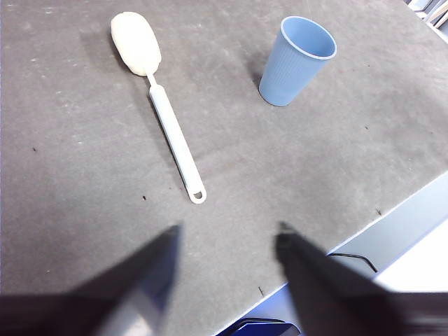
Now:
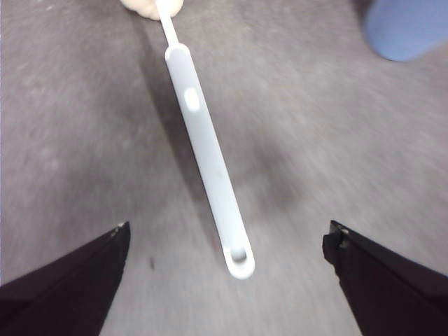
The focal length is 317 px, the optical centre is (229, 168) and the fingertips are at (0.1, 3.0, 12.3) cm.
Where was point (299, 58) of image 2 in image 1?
[225, 101]
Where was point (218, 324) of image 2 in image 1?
[186, 228]
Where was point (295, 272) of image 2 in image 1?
[230, 203]
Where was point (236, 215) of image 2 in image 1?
[195, 172]
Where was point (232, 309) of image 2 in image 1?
[194, 221]
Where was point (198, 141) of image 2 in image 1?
[171, 132]
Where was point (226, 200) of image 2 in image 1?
[189, 163]
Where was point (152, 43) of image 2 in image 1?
[139, 87]
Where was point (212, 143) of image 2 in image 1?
[179, 133]
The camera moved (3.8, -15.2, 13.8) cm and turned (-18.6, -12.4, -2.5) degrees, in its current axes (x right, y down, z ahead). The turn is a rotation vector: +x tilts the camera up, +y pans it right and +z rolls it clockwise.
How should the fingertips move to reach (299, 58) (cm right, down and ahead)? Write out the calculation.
Match in image 1: (225, 101)
Lens distortion: small
With the camera's turn undone = (225, 101) rotated by (18.6, 12.4, 2.5) degrees = (305, -21)
Parallax in y = -21 - 58 = -79 px
Pixels from centre = -21 - 168 = -189 px
Depth = (focal length × move down - pixels from centre × move ahead) / parallax = (317 × (-15.2) - (-189) × 13.8) / (-79) = (-4818.4 - (-2608.2)) / (-79) = -2210.2 / (-79) = 28.0 cm
Right of the camera = (x - centre x) × depth / focal length = (299 - 229) × 28.0 / 317 = 6.2 cm
Down from the camera = (y - centre y) × depth / focal length = (58 - 168) × 28.0 / 317 = -9.7 cm
From the fingertips = (right, down, depth) - fingertips = (6.2, -9.7, 28.0) - (0.1, 3.0, 12.3) = (6.1, -12.7, 15.7) cm
If I closed now, would that point be between the fingertips? no
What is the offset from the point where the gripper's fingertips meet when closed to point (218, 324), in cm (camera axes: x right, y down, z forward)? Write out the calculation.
Match in image 1: (186, 228)
Lens distortion: small
With the camera's turn undone = (186, 228) rotated by (18.6, 12.4, 2.5) degrees = (255, 123)
Parallax in y = 123 - 324 = -201 px
Pixels from centre = 123 - 168 = -45 px
Depth = (focal length × move down - pixels from centre × move ahead) / parallax = (317 × (-15.2) - (-45) × 13.8) / (-201) = (-4818.4 - (-621)) / (-201) = -4197.4 / (-201) = 20.9 cm
Right of the camera = (x - centre x) × depth / focal length = (218 - 229) × 20.9 / 317 = -0.7 cm
Down from the camera = (y - centre y) × depth / focal length = (324 - 168) × 20.9 / 317 = 10.3 cm
From the fingertips = (right, down, depth) - fingertips = (-0.7, 10.3, 20.9) - (0.1, 3.0, 12.3) = (-0.8, 7.3, 8.6) cm
If I closed now, would that point be between the fingertips? no
